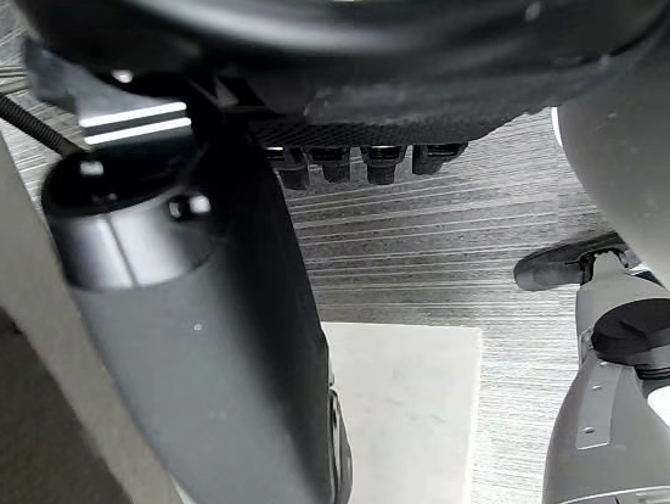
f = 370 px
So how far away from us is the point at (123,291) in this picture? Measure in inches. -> 2 inches or so.
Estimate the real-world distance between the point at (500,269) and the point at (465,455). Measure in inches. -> roughly 13 inches
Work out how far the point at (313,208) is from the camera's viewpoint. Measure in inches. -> I'd estimate 30 inches.
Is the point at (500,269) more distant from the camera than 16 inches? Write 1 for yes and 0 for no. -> 1
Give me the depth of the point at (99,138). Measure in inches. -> 2 inches from the camera.
